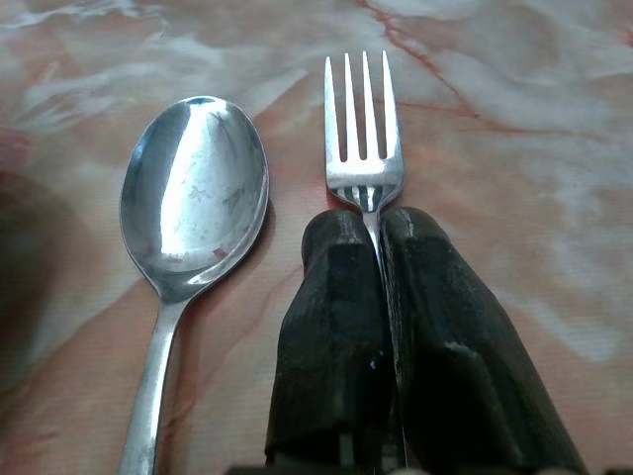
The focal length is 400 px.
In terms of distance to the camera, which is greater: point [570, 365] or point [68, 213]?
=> Point [68, 213]
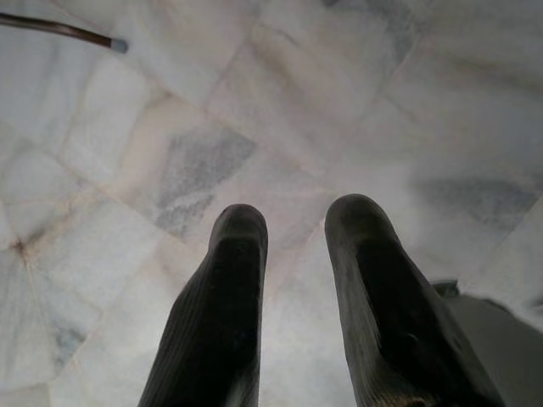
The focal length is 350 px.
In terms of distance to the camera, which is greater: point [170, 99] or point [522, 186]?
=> Point [170, 99]
